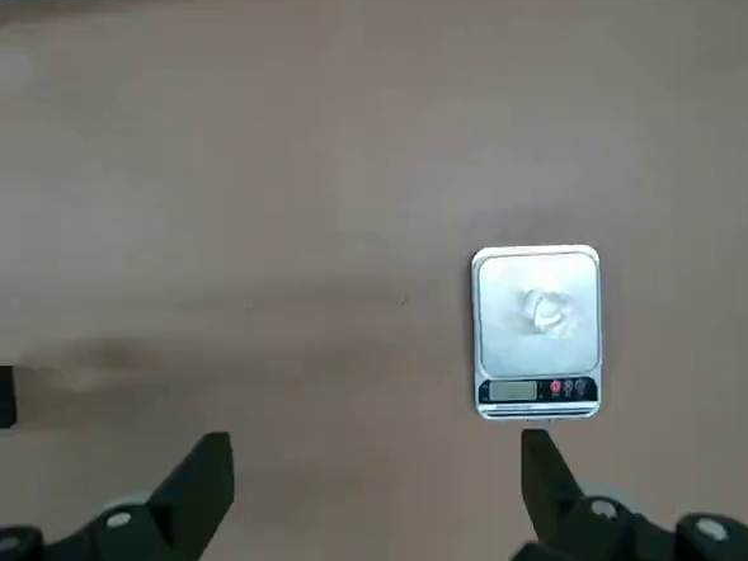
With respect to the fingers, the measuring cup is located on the right.
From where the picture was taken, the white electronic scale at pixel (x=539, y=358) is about 56.2 cm away.
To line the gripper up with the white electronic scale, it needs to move 15.7 cm to the right.
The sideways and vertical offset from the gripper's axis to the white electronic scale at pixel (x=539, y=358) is 15.7 cm to the right and 10.4 cm down.
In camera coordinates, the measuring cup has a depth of 55.5 cm.
